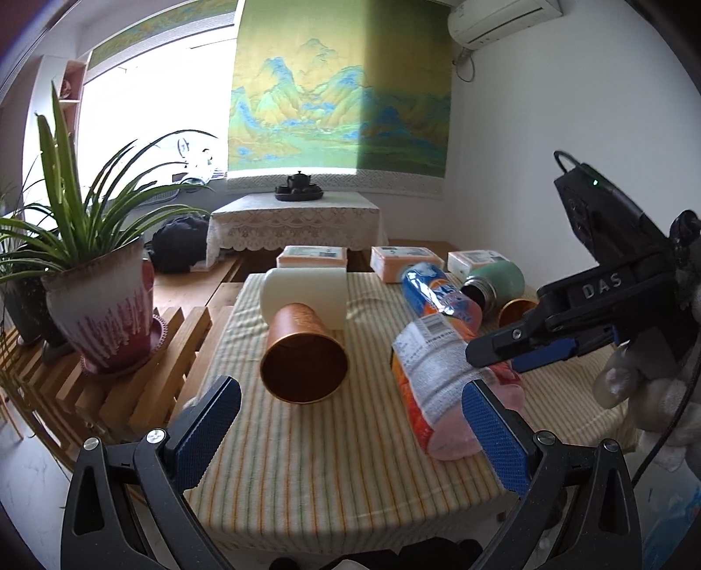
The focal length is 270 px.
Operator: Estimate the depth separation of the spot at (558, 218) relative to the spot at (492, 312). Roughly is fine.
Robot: approx. 54 centimetres
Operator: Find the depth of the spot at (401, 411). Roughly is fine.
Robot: approx. 22 centimetres
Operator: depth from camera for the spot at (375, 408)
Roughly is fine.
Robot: approx. 22 centimetres
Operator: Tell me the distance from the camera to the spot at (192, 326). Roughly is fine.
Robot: approx. 35 centimetres
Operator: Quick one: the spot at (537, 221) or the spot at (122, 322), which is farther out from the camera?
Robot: the spot at (537, 221)
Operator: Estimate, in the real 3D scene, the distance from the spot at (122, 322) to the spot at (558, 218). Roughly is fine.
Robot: approx. 136 centimetres
